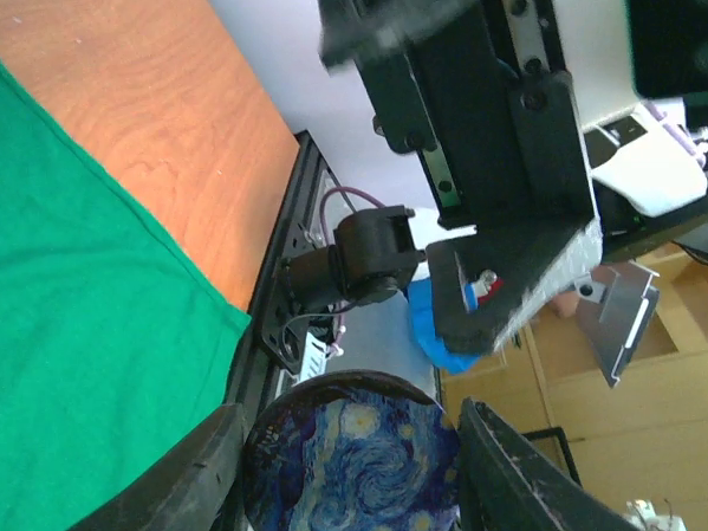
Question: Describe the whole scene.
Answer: A gripper holds a round, dark-rimmed object decorated with a blue and yellow swirling painting. A green cloth lies on a wood-grain tabletop at the left, while black robotic equipment with cables fills the middle and upper right. Light wooden furniture is visible in the background on the right.

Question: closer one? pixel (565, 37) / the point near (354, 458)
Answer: the point near (354, 458)

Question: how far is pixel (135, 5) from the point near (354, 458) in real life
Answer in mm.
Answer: 489 mm

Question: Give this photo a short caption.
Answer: Gripper holding a swirl-patterned round object

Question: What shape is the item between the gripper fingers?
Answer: Round, like a disc

